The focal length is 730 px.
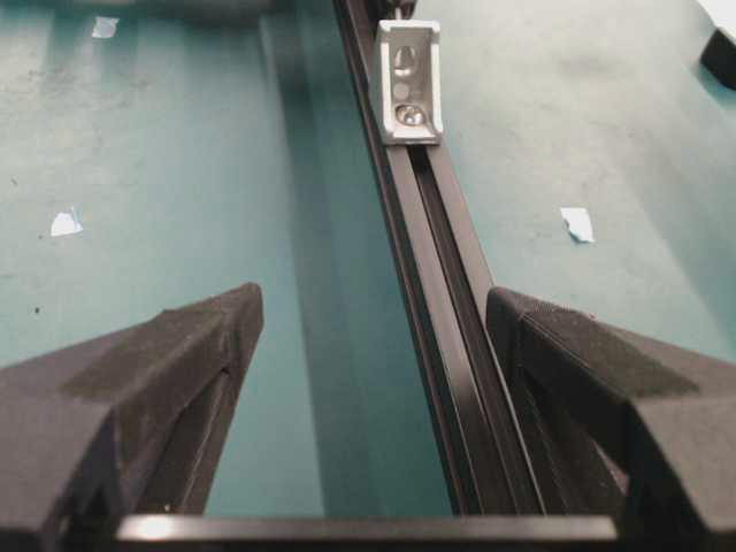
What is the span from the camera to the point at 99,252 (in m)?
0.233

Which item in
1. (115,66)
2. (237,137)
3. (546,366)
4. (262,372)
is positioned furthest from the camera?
(115,66)

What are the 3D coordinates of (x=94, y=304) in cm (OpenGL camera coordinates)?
(-7.8, -1.0, -21.9)

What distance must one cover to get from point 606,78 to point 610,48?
3.0cm

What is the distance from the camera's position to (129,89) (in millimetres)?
294

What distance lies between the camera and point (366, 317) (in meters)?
0.227

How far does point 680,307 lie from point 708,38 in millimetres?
207

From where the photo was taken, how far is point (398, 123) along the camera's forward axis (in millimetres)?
231

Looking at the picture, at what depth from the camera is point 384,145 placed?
0.749 feet

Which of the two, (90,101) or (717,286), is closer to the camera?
(717,286)

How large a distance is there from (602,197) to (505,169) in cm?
3.9

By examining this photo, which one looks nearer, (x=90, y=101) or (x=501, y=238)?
(x=501, y=238)

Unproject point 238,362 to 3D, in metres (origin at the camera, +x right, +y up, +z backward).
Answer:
(-0.023, -0.018, -0.142)

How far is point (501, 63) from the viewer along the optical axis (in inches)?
13.51

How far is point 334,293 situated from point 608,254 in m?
0.102

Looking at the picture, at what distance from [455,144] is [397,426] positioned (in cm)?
13.5

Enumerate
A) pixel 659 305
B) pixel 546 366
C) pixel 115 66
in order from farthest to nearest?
1. pixel 115 66
2. pixel 659 305
3. pixel 546 366

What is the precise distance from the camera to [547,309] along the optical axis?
0.137 meters

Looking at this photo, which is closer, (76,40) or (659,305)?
(659,305)

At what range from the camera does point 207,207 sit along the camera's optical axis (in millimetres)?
252

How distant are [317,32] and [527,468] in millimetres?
245

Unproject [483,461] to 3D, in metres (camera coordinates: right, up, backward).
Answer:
(0.027, -0.041, -0.158)

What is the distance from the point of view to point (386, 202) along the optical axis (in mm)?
228
